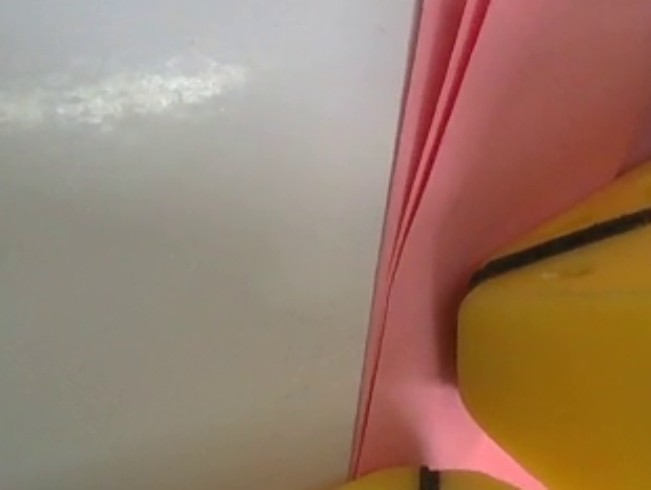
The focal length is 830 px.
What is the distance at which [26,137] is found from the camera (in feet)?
0.223

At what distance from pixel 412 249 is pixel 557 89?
2.8cm

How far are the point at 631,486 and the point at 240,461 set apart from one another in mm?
38

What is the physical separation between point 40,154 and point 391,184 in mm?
35

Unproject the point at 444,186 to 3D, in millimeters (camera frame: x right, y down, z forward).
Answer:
(13, -7, 92)

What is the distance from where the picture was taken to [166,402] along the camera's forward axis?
7.9cm

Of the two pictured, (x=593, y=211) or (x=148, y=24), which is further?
(x=593, y=211)

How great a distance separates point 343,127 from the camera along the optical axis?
84mm

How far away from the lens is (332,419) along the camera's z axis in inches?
3.51

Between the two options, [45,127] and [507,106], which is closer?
[45,127]

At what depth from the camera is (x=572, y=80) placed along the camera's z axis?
101 mm

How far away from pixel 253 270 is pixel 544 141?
4.1 centimetres

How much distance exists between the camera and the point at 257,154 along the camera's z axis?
7.9cm

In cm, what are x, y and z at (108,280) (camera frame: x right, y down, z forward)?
(-1.8, 0.3, 7.4)

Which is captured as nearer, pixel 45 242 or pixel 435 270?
pixel 45 242

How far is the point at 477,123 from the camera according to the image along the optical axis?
0.093 m

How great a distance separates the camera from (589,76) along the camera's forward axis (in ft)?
0.334

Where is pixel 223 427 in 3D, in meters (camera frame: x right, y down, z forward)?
(-0.010, 0.018, 0.082)

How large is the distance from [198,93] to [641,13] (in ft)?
0.209

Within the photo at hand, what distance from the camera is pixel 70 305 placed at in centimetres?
7.2

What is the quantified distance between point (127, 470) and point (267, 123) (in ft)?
0.111
